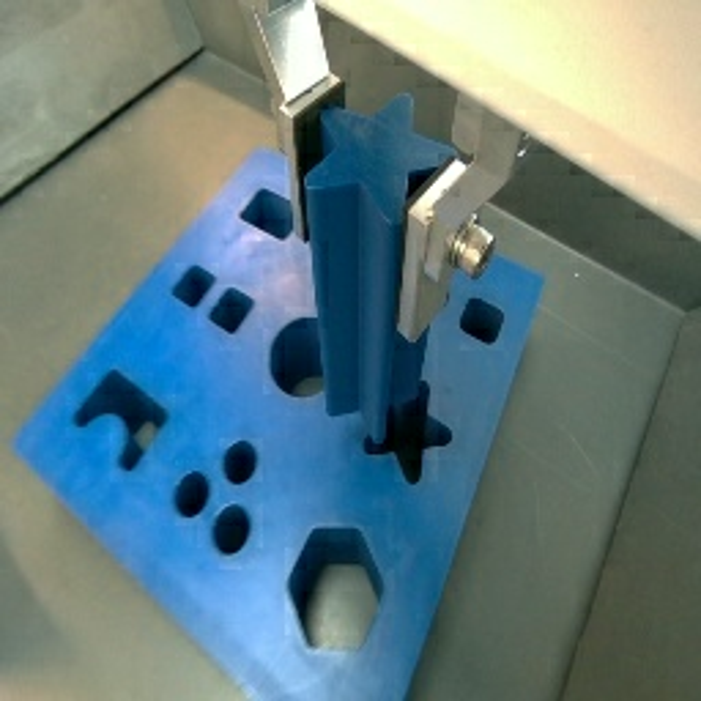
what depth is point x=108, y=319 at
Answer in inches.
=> ~13.1in
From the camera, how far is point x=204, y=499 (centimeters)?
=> ~23.1cm
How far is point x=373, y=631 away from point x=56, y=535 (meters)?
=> ~0.202m
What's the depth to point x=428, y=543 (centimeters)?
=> ~19.6cm
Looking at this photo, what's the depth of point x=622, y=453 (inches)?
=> ~10.3in
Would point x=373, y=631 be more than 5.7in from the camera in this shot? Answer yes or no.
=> yes
